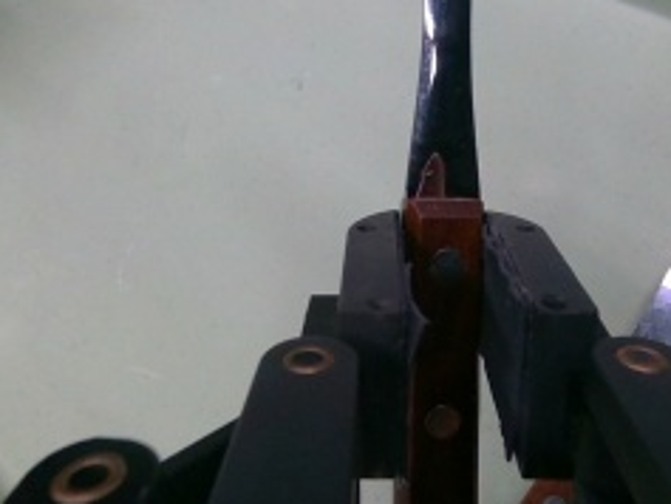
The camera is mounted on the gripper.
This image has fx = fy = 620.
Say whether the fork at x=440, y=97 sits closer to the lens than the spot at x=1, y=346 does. Yes.
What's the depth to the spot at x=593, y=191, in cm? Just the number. 17.5
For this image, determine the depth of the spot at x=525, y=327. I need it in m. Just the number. 0.075
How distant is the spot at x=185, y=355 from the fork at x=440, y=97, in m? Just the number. 0.140
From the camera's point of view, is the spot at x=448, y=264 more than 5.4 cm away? Yes.
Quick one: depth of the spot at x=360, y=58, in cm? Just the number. 22.6
